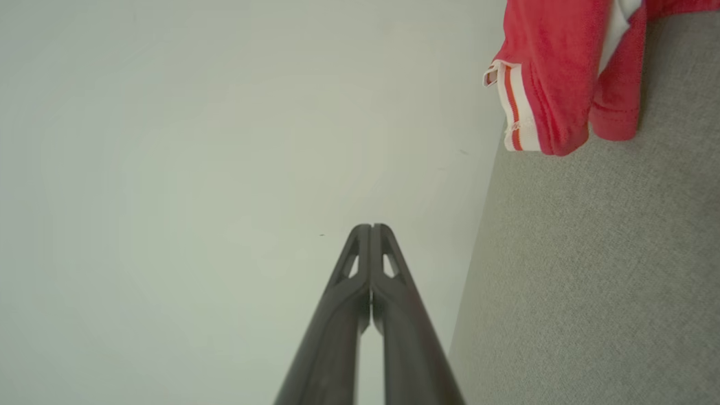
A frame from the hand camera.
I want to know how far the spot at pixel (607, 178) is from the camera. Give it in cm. ~18.4cm.
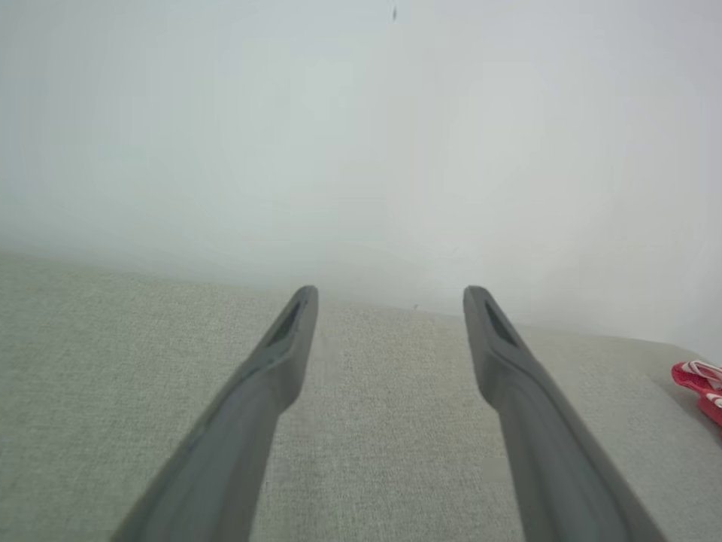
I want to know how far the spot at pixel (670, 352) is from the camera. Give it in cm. ~48.5cm.
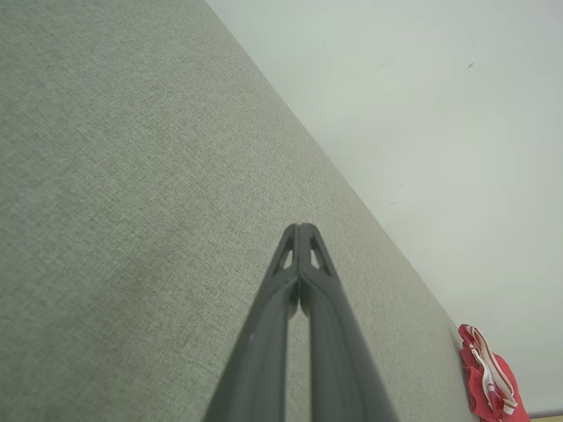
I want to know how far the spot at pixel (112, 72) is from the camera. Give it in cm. ~17.5cm.
